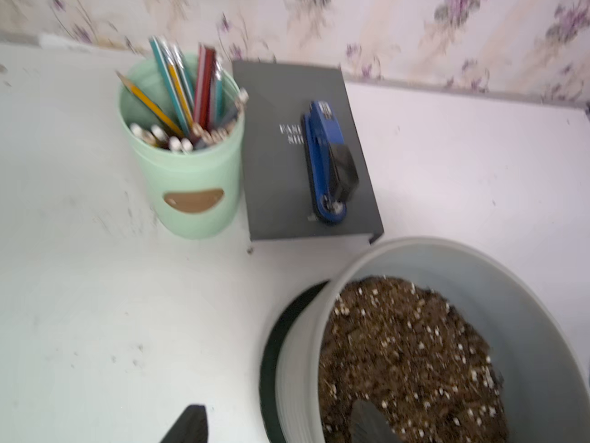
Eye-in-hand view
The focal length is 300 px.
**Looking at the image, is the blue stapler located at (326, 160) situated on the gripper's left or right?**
From what I can see, right.

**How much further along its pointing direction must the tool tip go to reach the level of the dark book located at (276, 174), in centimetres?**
The dark book located at (276, 174): 31.8cm.

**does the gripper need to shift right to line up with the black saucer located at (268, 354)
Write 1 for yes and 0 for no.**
0

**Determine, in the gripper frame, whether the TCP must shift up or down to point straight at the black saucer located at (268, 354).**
Shift down.

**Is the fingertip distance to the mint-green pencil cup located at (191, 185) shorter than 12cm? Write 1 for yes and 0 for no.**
0

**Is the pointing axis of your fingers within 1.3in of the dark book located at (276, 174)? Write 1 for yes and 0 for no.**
1

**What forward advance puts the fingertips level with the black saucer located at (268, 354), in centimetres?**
Around 19.1cm forward.

